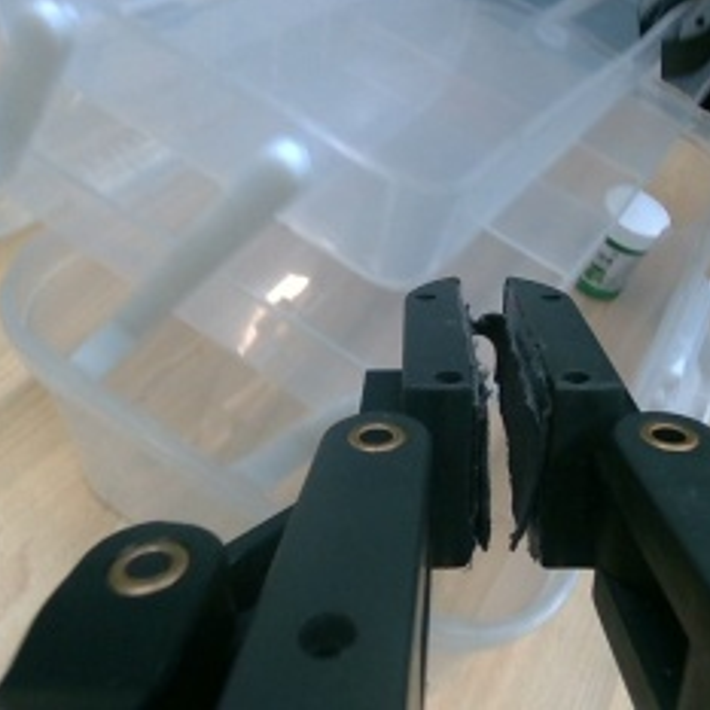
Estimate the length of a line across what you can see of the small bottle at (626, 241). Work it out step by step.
True size ≈ 6.3 cm
Opposite edges: (607, 296), (644, 192)
Size in pixels = √((644 − 607)² + (296 − 192)²) = 110 px
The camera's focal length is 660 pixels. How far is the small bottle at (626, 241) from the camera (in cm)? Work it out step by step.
Depth = focal length × true size / size in pixels = 660 × 6.3 / 110 = 37.8 cm
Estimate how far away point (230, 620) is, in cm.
6.2
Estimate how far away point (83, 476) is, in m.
0.27
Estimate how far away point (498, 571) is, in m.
0.28
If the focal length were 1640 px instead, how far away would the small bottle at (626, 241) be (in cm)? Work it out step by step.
Depth = focal length × true size / size in pixels = 1640 × 6.3 / 110 = 93.9 cm
